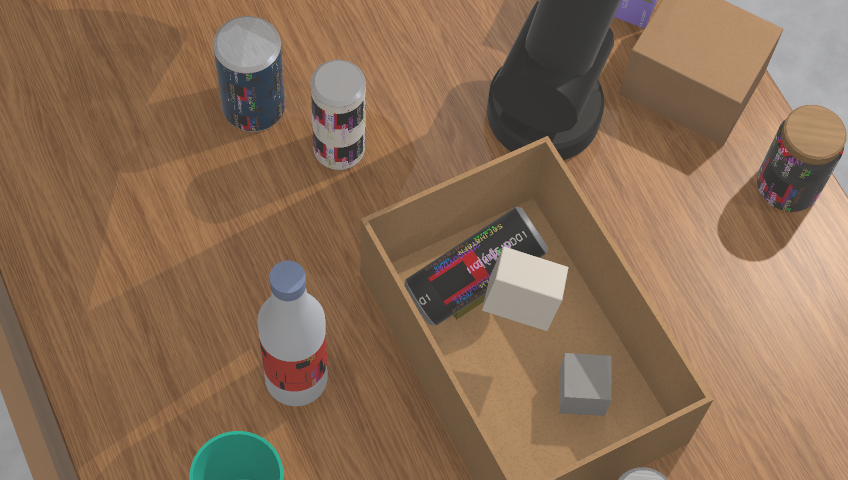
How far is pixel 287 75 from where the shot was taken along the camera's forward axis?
5.568 feet

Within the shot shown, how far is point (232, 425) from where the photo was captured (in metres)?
1.52

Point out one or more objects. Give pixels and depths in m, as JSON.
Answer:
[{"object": "block", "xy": [585, 384], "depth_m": 1.507}]

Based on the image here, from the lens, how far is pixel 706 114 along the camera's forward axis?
1.65 metres

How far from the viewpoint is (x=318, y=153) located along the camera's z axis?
163.4 cm

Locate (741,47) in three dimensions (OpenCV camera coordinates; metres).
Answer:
(0.322, -0.195, 1.630)

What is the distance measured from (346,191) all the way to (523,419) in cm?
30.0

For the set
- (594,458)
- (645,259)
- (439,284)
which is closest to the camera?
(594,458)

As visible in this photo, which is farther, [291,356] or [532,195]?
[532,195]

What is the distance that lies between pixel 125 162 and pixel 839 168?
1371mm

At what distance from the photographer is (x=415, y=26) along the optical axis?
68.13 inches

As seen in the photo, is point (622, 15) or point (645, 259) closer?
point (645, 259)

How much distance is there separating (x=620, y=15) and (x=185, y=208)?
20.19 inches

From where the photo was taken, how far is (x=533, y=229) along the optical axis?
1498 millimetres

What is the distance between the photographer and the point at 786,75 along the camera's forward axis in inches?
105.46

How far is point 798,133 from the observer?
155.8cm

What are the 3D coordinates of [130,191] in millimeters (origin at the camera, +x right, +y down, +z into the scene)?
(-297, -49, 1630)

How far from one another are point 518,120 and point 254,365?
0.36 metres
